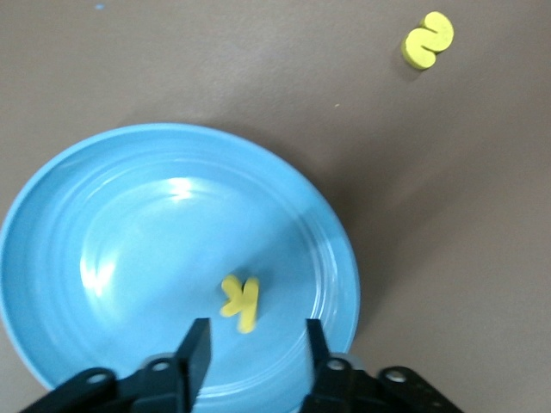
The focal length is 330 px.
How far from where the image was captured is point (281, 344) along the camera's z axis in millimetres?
209

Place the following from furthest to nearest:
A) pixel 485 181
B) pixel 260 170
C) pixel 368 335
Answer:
1. pixel 368 335
2. pixel 485 181
3. pixel 260 170

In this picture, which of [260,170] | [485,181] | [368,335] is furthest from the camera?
[368,335]

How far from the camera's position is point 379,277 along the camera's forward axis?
0.21m

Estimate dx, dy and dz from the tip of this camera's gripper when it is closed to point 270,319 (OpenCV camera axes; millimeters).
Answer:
(6, 5, 41)

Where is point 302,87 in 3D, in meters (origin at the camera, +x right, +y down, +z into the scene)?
(0.013, -0.066, 0.177)

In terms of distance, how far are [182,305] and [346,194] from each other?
11.9cm

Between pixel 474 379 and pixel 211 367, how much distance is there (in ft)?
0.59

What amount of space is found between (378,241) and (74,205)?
0.572 ft

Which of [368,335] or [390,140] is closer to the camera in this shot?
[390,140]

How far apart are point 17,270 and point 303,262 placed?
0.522 feet

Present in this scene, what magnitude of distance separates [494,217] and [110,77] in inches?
9.11

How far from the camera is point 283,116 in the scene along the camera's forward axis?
0.18 m

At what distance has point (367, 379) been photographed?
11.5cm

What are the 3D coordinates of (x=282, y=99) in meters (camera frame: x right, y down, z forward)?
(0.002, -0.060, 0.179)

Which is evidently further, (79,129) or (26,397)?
(26,397)

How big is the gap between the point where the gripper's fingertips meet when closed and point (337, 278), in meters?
0.06

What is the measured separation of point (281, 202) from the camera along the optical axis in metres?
0.18

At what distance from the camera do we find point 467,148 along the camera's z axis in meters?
0.19

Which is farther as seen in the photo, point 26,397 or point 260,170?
point 26,397

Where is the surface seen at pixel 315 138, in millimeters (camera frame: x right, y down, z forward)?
(21, -39, 184)

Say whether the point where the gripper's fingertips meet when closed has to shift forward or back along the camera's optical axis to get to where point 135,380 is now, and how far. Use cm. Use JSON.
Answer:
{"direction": "back", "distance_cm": 5.2}

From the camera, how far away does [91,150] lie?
163 mm

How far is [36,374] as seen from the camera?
19.1cm

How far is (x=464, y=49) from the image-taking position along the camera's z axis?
174 mm

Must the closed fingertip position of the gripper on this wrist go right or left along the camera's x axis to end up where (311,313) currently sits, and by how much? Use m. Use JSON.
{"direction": "right", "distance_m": 0.030}

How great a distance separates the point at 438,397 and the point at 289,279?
0.11 meters
